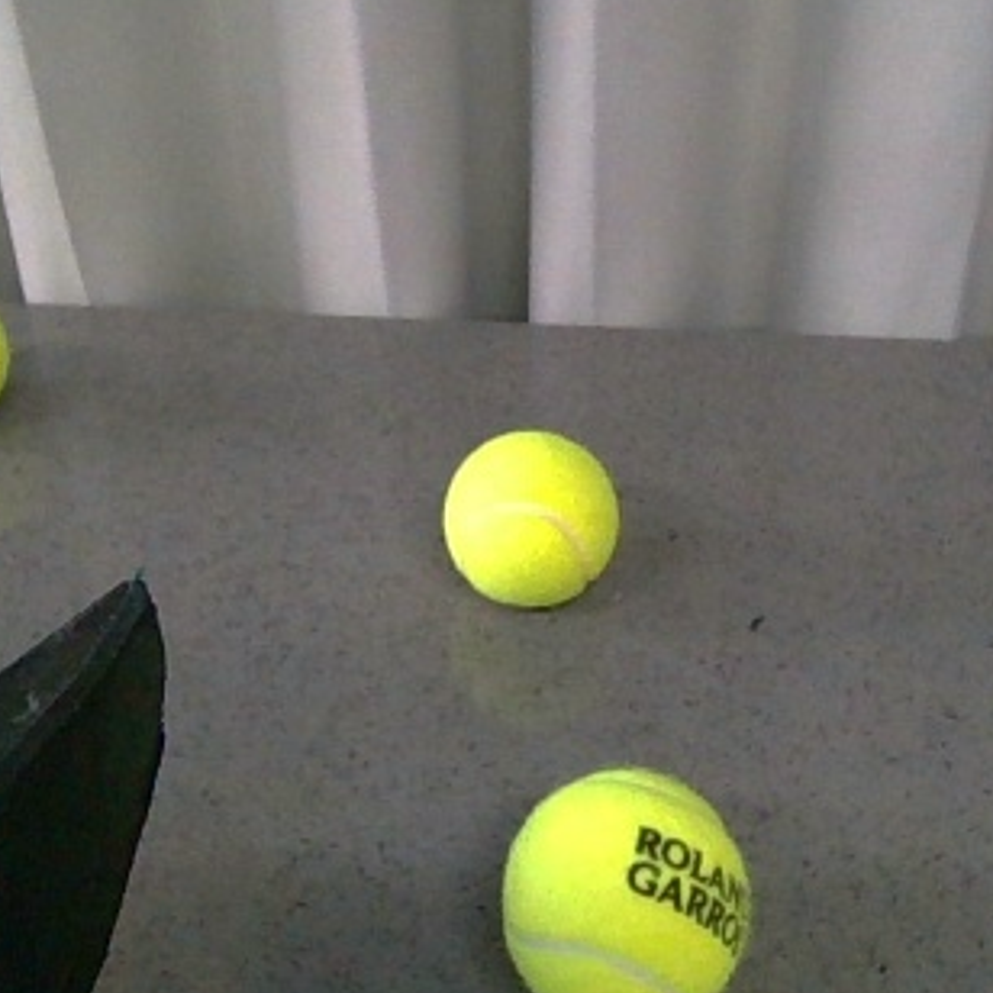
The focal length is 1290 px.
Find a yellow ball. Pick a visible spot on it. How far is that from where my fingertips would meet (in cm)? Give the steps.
Where the fingertips would meet: at (672, 626), depth ~ 10.0 cm
Yellow ball: at (623, 868), depth ~ 32.7 cm
Forward = object depth - fingertip depth = 32.7 - 10.0 = 22.7 cm
Right of the fingertips ~ 0.5 cm
Down from the fingertips ~ 11.3 cm
Distance = sqrt(forward**2 + right**2 + down**2) = sqrt(22.7**2 + 0.5**2 + 11.3**2) = 25.4 cm
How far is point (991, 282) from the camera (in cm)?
72.6
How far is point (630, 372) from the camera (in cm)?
67.1
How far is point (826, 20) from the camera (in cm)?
64.3
